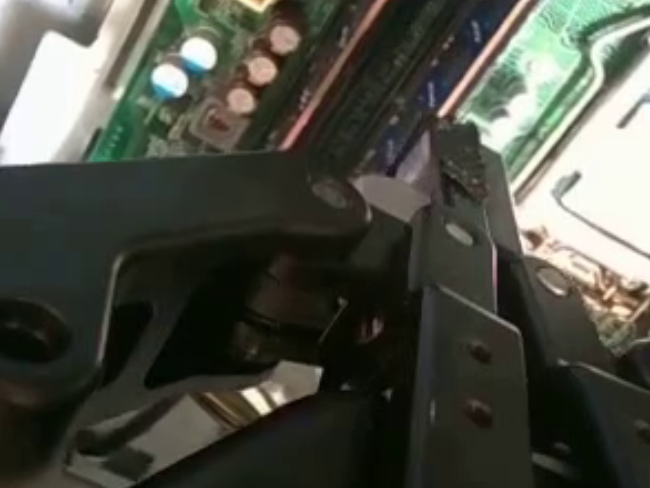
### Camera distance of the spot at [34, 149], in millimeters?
228 mm

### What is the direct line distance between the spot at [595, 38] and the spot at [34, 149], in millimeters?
140 mm

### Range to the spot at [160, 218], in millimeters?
93 mm

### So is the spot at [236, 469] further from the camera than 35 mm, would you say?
yes

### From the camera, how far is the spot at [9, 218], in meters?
0.083 m

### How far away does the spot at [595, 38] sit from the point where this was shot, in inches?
7.6 in

